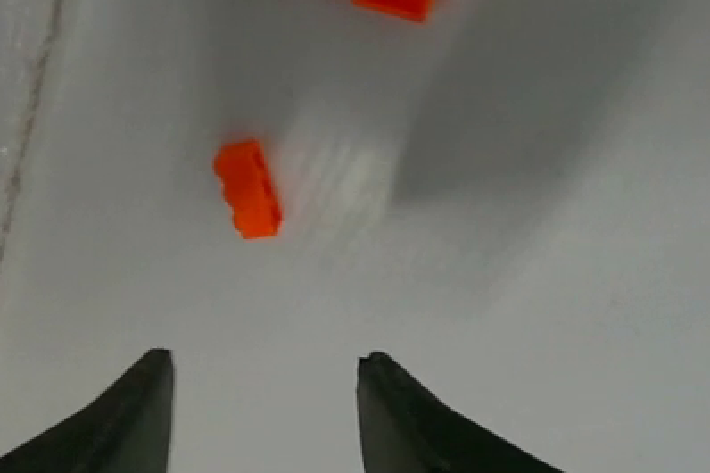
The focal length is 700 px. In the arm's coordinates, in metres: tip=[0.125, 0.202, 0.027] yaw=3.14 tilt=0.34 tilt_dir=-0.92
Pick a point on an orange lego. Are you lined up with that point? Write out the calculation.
Orange lego: pixel (241, 168)
Going straight down, the gripper lands at: (301, 251)
Error right in the image: about -0.015 m
Error up in the image: about 0.025 m
Image right, in the arm's axes = (cos(yaw), sin(yaw)) = (cos(3.14), sin(3.14)) = (-1.000, 0.002)
Image up, in the arm's axes = (-sin(yaw), cos(yaw)) = (-0.002, -1.000)
Move = error right * image right + error up * image up = -0.015 * (-1.000, 0.002) + 0.025 * (-0.002, -1.000) = (0.015, -0.025) m
Target = tip + move = (0.125, 0.202) + (0.015, -0.025) = (0.140, 0.177) m
Distance to move = sqrt(0.015^2 + (-0.025)^2) = 0.029 m
Lined up (within 0.02 m)? 0.029 >= 0.02, so no
